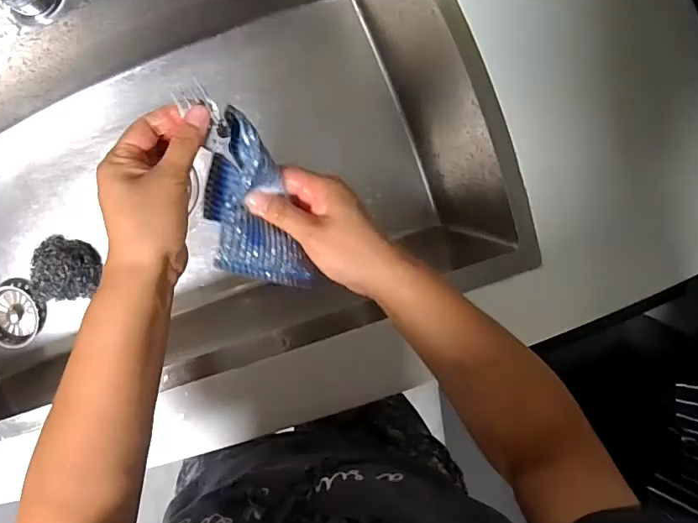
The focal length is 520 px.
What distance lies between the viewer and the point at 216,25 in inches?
23.27

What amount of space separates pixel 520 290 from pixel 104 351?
1.270ft

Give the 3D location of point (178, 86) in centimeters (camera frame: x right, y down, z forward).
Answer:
(-20.4, -23.1, 61.0)

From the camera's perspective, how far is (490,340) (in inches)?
14.49

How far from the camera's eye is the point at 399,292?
1.199ft

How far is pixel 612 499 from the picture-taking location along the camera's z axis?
0.936 ft

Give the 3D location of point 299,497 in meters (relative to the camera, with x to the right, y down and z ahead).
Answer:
(-0.027, 0.150, 0.306)

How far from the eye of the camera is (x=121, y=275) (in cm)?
28.4

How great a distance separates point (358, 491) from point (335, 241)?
16.8 centimetres

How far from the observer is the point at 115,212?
0.29 meters

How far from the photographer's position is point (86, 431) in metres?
0.26

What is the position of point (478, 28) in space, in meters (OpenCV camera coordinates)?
(0.139, -0.228, 0.463)

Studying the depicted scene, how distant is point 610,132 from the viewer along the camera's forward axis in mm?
491

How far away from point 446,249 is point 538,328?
0.21 meters

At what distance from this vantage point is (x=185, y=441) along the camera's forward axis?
1.515 feet

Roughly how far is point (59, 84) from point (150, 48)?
12.3 cm
